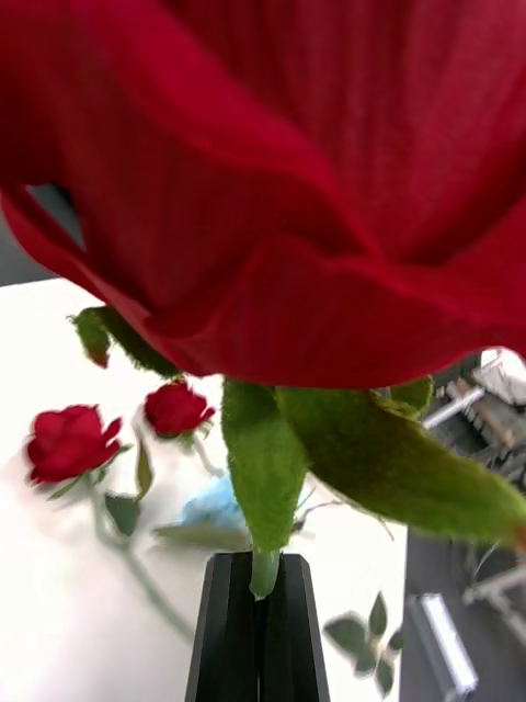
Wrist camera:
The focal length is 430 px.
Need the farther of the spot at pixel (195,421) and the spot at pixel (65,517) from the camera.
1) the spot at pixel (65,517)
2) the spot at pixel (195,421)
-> 2)
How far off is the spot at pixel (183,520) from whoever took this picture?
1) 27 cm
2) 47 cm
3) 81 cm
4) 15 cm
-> 2)
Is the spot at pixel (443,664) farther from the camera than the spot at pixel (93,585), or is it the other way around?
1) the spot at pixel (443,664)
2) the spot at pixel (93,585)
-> 1)
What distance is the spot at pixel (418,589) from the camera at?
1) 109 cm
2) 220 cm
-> 2)
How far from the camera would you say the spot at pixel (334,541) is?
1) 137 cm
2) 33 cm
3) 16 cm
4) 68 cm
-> 4)
